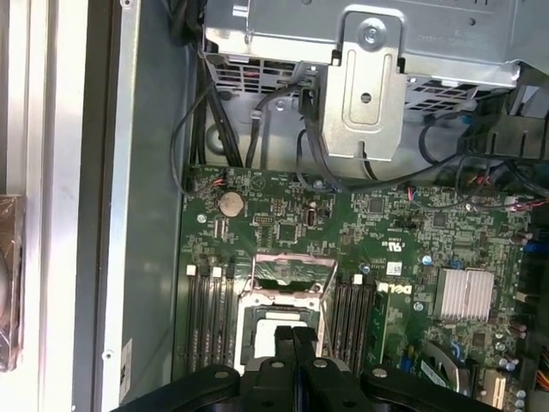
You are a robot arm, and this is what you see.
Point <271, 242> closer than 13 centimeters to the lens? no
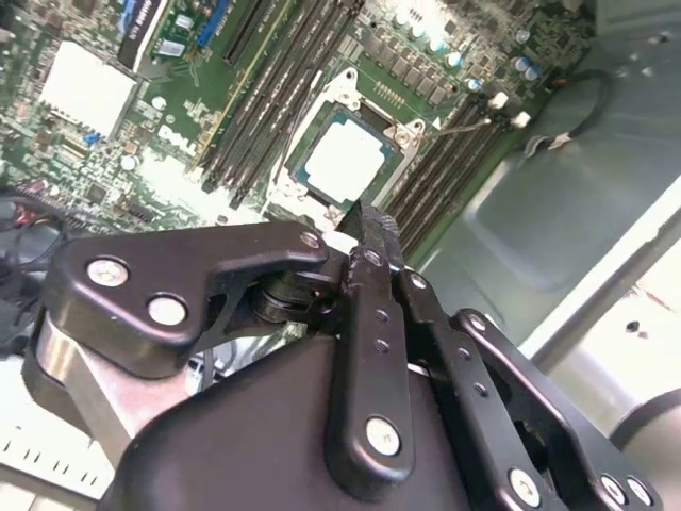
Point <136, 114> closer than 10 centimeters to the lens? no
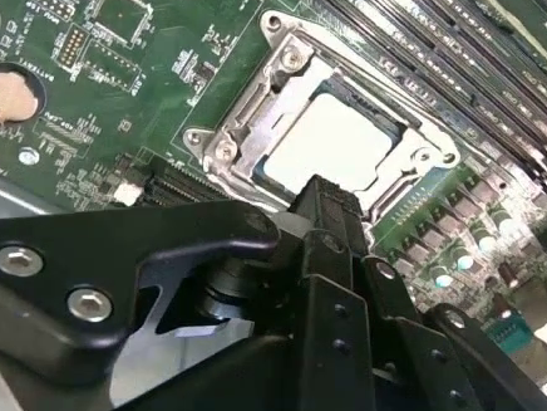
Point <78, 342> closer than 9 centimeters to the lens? yes
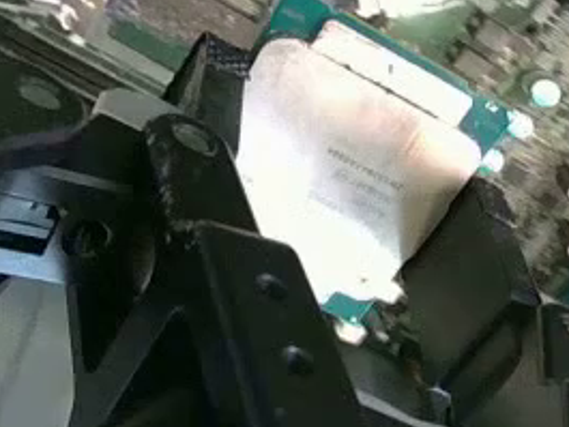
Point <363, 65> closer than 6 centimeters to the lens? no
